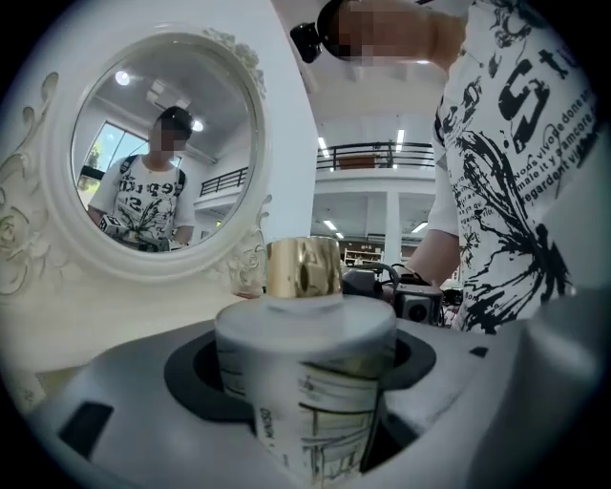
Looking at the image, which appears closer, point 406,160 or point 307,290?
point 307,290

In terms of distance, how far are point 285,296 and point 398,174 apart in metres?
3.25

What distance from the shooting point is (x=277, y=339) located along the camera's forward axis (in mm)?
56

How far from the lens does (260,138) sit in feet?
1.31

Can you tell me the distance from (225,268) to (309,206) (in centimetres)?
74.9

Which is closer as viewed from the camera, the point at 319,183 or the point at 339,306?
the point at 339,306

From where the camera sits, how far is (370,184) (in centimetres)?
259.5

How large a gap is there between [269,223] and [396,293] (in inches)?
17.31

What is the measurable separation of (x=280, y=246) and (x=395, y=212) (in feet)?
9.45

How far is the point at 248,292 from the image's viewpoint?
1.230ft

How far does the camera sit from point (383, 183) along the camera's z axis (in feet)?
8.23

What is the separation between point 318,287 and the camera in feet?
0.25

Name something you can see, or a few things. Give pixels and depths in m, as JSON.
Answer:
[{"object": "bottle", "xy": [306, 354], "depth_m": 0.051}]

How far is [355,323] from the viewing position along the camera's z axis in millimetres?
64

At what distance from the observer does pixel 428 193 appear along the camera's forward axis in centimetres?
218.8

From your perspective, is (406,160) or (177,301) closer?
(177,301)

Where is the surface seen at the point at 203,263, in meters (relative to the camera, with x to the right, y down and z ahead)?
(-0.216, 0.039, 0.269)

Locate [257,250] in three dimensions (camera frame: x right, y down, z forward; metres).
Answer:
(-0.150, 0.019, 0.438)
